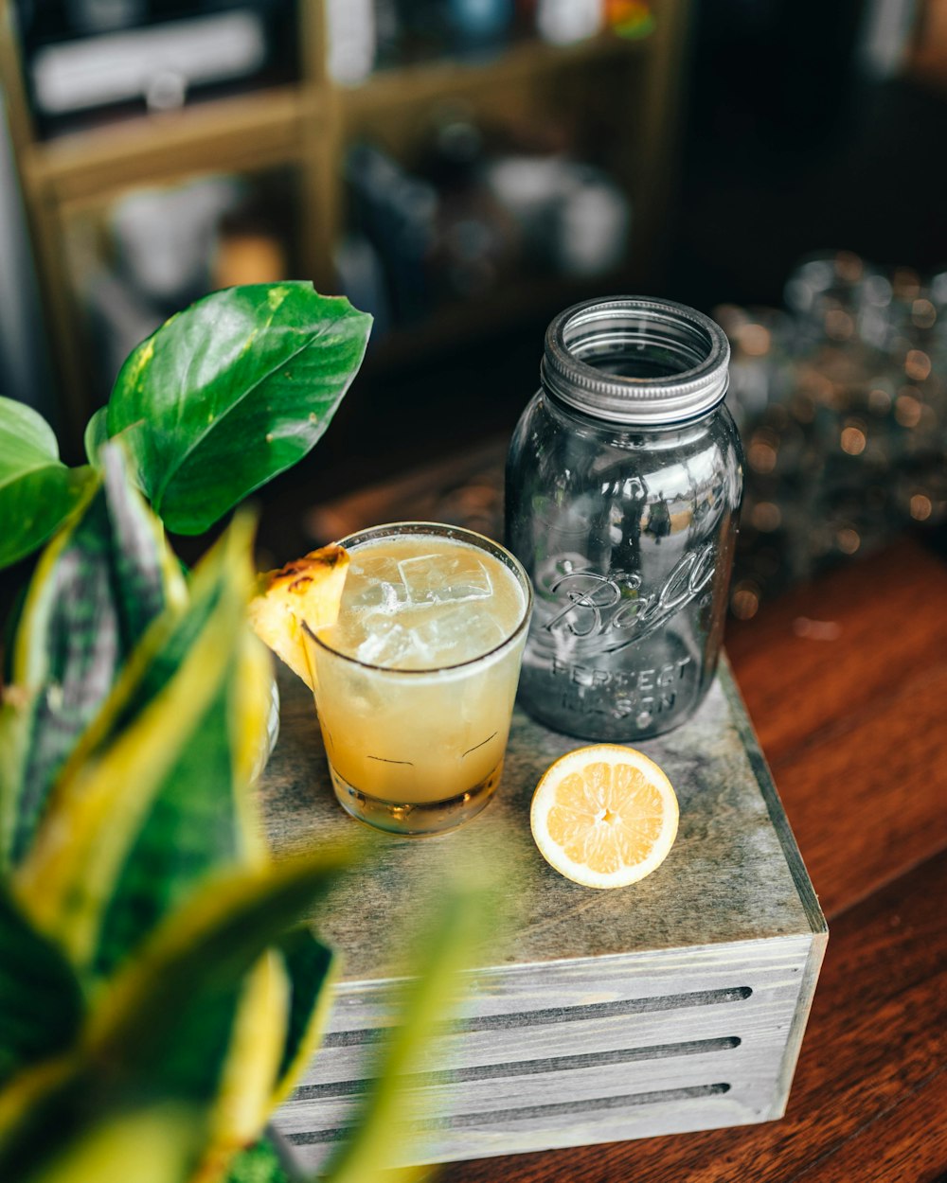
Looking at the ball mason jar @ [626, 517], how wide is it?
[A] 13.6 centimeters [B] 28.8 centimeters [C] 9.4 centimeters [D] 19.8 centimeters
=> C
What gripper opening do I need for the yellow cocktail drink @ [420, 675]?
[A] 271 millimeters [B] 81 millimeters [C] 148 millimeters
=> B
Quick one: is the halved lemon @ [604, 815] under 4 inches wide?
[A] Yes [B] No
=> A
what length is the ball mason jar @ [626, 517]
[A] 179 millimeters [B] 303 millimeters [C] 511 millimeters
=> A
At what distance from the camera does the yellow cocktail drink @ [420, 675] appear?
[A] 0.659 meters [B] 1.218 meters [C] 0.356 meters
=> A
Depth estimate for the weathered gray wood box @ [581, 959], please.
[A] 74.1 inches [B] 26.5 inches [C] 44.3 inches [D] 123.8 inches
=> B
